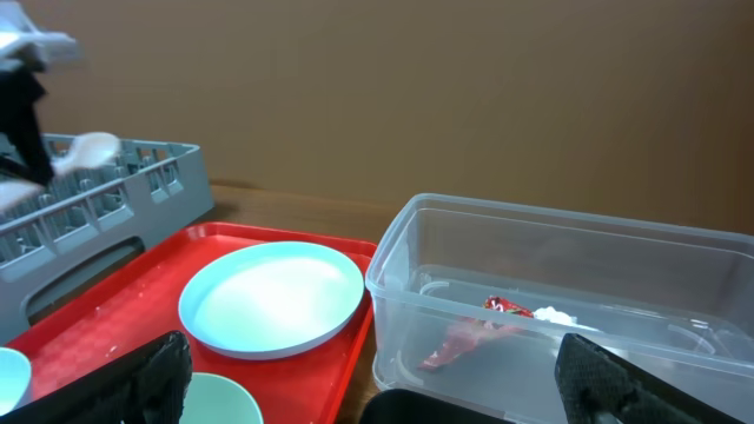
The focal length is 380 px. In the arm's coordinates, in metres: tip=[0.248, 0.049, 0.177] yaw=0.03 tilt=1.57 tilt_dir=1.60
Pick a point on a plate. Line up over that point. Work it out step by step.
Plate: pixel (271, 299)
Spot straight below the gripper: below the picture
Error right in the picture ~ -0.105 m
Error up in the picture ~ 0.253 m
Picture right, in the arm's axes = (cos(yaw), sin(yaw)) = (cos(0.03), sin(0.03)) = (1.000, 0.030)
Picture up, in the arm's axes = (-sin(yaw), cos(yaw)) = (-0.030, 1.000)
Move = error right * picture right + error up * picture up = -0.105 * (1.000, 0.030) + 0.253 * (-0.030, 1.000) = (-0.113, 0.250) m
New position = tip + move = (0.248, 0.049) + (-0.113, 0.250) = (0.135, 0.299) m
Distance to move = sqrt((-0.113)**2 + 0.250**2) = 0.274 m
Lined up before moving (within 0.02 m)? 0.274 >= 0.02, so no
